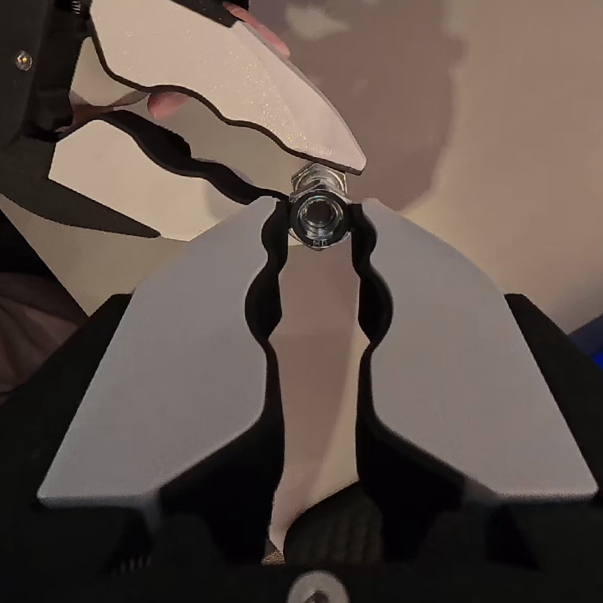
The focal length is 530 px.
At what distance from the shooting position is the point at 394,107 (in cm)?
40.0

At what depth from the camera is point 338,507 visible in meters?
0.51

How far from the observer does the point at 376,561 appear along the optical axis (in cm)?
51.8

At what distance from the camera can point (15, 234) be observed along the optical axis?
65.5cm

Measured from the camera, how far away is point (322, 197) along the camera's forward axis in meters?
0.14

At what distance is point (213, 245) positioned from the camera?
11.0 centimetres

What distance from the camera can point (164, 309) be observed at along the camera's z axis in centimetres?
9.4
